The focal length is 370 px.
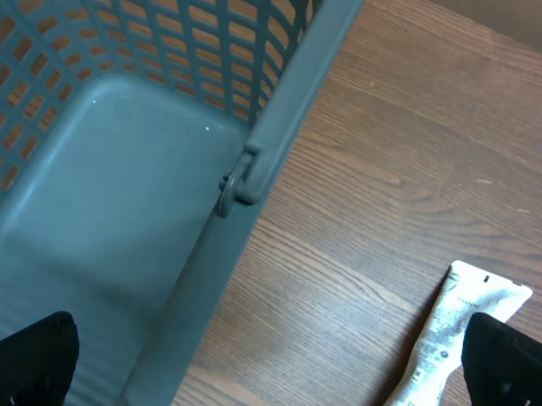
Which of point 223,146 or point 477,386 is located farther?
point 223,146

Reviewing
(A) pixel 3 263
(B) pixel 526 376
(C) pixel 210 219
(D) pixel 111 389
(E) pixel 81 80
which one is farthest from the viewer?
(E) pixel 81 80

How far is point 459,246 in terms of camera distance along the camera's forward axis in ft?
1.358

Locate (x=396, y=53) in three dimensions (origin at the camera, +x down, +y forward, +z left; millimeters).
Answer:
(-195, 480, -164)

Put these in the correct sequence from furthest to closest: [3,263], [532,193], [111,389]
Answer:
[532,193] → [3,263] → [111,389]

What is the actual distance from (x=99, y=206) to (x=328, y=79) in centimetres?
31.2

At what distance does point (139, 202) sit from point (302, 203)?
0.180 metres

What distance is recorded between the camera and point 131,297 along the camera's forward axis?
36.8 centimetres

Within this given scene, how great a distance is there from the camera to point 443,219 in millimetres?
422

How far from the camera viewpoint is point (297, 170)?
0.433 metres

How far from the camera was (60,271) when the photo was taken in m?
0.372

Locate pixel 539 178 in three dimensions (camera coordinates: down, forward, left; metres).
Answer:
(-0.029, 0.437, -0.320)

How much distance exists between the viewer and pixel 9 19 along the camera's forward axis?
0.310 metres

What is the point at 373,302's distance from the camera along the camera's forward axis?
396 millimetres

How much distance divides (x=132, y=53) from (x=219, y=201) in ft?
1.043

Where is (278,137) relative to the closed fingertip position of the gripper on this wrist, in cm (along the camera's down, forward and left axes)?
(-5.9, 4.4, -0.5)

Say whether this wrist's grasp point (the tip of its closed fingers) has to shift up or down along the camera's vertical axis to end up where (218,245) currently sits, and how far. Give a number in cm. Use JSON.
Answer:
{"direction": "up", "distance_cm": 1.9}

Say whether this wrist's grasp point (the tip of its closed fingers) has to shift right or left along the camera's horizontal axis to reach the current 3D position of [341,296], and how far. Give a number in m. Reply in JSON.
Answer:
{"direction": "right", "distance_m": 0.078}

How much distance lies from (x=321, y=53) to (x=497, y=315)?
0.326m

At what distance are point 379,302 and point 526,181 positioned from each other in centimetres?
23.4

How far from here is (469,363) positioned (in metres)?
0.089

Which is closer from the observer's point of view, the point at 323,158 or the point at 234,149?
the point at 234,149

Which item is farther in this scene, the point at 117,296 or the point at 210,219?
the point at 117,296

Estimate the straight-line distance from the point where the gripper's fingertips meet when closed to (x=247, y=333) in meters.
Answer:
0.308

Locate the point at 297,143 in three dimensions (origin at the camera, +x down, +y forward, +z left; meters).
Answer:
(-0.071, 0.443, -0.032)

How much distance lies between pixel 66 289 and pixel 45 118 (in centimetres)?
18.0

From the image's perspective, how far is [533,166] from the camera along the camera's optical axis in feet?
1.448
